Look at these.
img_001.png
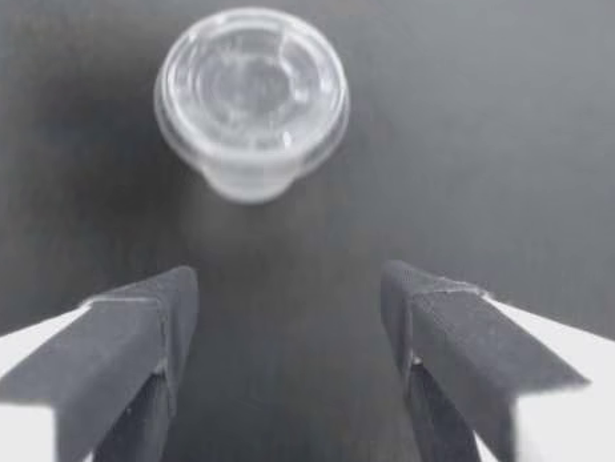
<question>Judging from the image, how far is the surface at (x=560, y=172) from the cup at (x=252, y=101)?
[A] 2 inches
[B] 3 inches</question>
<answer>B</answer>
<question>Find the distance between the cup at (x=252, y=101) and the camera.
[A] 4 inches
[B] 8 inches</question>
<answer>B</answer>
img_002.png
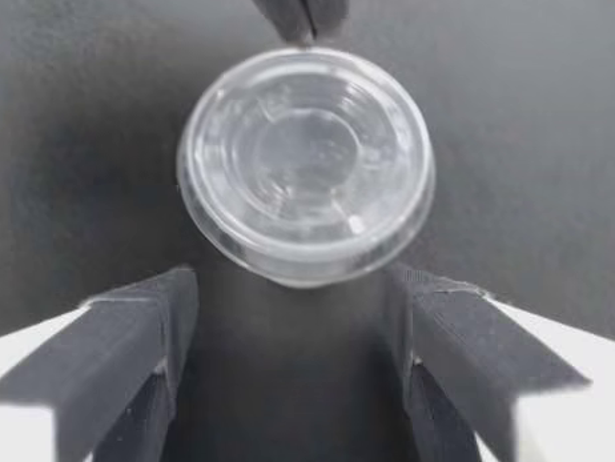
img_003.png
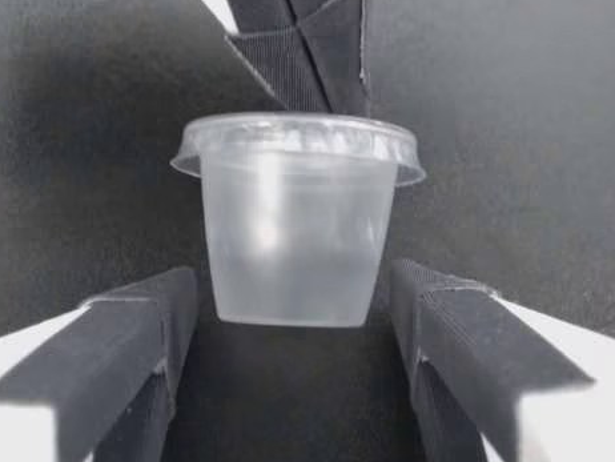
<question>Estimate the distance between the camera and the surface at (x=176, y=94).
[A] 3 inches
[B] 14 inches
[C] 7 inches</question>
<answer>C</answer>
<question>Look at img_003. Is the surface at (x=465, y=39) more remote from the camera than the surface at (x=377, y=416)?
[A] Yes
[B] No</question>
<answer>A</answer>
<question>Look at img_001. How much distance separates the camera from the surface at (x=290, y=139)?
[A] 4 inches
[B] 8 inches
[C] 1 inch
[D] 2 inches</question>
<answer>B</answer>
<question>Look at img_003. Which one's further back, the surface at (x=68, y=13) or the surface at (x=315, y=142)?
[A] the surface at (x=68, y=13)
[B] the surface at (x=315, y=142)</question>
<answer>A</answer>
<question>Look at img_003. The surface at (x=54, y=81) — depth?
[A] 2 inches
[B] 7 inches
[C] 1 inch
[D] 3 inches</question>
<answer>B</answer>
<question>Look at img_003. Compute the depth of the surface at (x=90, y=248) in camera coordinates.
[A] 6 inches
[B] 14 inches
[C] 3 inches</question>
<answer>A</answer>
